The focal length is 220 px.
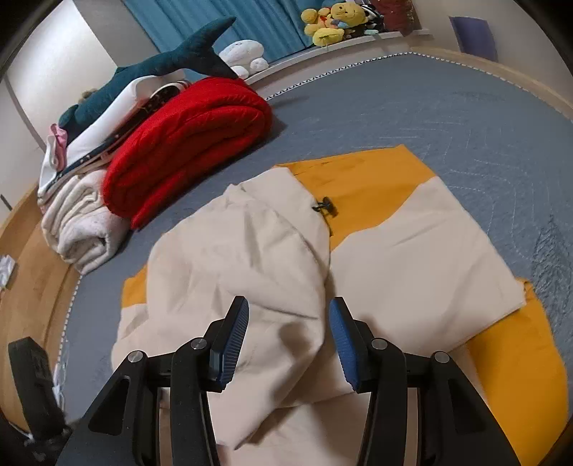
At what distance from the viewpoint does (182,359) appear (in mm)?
67

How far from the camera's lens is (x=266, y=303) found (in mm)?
187

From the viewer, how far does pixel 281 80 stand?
796mm

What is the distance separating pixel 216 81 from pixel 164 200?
1.281 feet

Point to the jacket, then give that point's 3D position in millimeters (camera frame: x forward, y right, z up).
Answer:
[411,251], at (185, 117, -7)

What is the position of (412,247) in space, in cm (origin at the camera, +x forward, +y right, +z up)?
(18.6, 11.9, -0.4)

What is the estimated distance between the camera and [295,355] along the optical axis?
0.497 feet

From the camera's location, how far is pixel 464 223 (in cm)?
16.3

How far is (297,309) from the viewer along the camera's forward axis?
0.173m

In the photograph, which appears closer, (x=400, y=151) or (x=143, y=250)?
(x=400, y=151)

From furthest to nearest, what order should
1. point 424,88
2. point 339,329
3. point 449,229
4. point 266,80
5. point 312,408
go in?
point 266,80 → point 424,88 → point 449,229 → point 312,408 → point 339,329

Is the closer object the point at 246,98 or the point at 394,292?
the point at 394,292

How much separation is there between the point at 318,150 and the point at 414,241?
10.92 inches

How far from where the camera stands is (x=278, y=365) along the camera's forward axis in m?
0.149

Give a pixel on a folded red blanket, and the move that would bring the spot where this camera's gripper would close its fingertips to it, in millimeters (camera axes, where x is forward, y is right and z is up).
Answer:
(189, 143), offset (338, -243, 284)

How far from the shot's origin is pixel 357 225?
0.231m

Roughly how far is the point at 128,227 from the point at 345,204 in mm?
755

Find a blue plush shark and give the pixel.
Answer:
[150,68]

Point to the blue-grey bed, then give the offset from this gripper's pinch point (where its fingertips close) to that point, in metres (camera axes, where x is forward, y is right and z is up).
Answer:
[447,107], offset (0.176, 0.337, 0.324)

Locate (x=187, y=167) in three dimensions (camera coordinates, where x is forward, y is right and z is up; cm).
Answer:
(53.0, -27.1, 20.7)

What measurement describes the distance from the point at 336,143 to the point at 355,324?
0.377m
